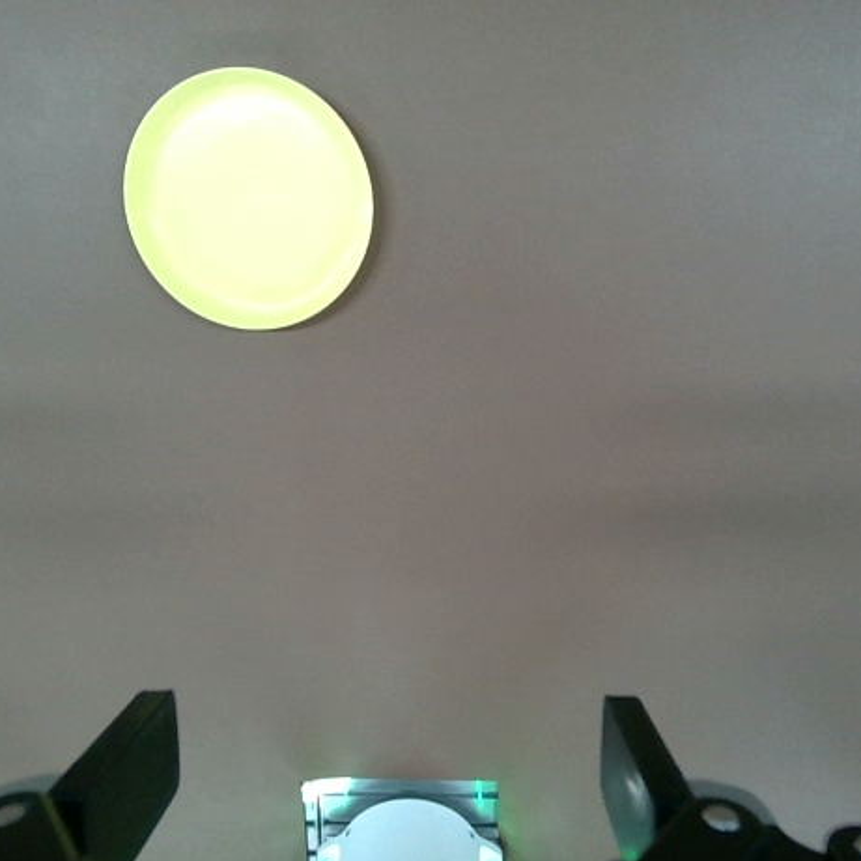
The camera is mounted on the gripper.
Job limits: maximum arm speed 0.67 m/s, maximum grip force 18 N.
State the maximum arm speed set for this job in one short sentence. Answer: The maximum arm speed is 0.67 m/s.
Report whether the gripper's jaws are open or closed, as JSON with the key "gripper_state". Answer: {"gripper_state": "open"}
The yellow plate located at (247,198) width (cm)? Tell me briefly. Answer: Close to 18.7 centimetres.
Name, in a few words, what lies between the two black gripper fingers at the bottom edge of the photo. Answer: a white, rounded device part
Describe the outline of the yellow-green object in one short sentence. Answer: It has a round outline.
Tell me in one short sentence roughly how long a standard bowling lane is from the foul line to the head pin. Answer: It is about 18.3 metres (60 feet) long.
